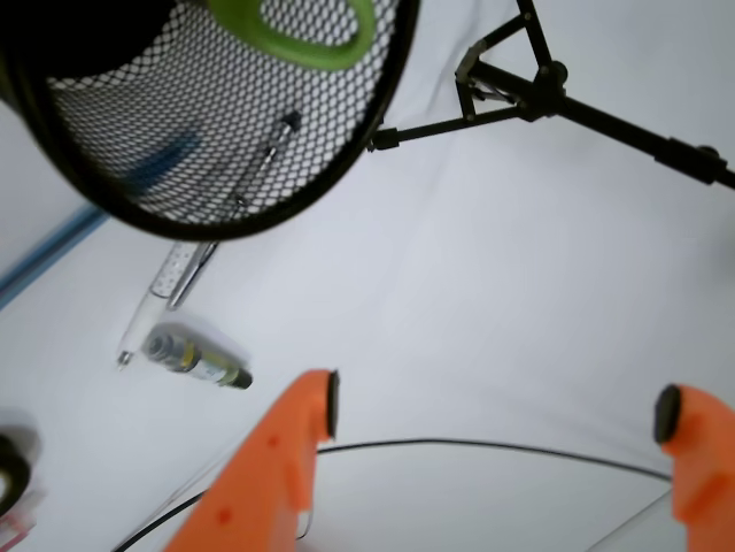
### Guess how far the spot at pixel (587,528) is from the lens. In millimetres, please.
Looks like 518 millimetres.

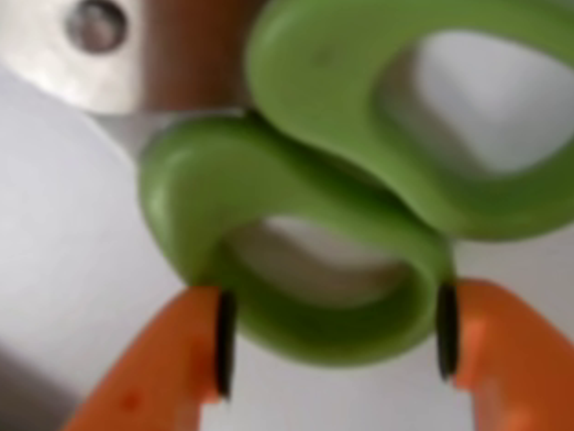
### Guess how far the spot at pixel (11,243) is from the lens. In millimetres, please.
Looks like 72 millimetres.

